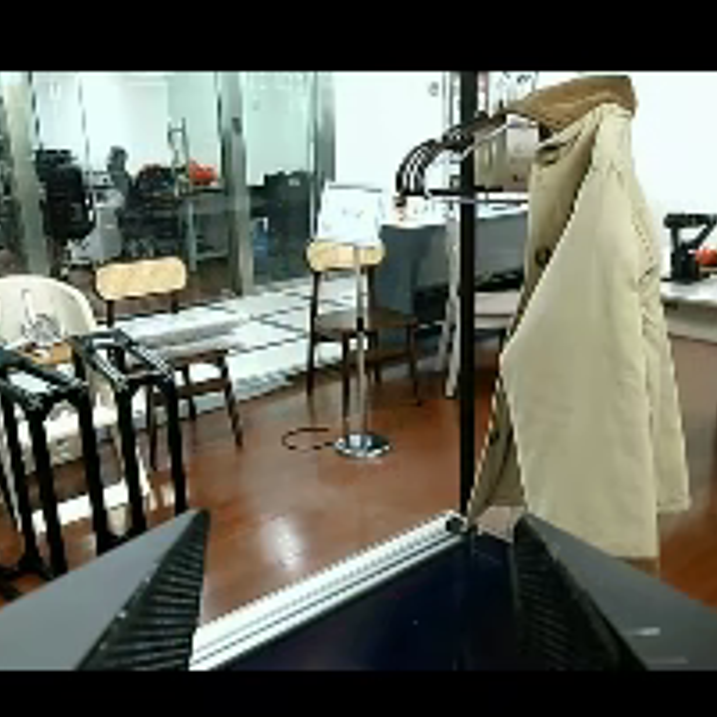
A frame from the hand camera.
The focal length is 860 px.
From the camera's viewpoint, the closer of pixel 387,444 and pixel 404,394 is pixel 387,444.
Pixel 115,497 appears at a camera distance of 2.38 meters.
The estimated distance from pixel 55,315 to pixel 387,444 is 1.21 meters.
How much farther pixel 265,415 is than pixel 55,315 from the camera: 0.95 meters.
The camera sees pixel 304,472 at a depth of 2.79 meters.
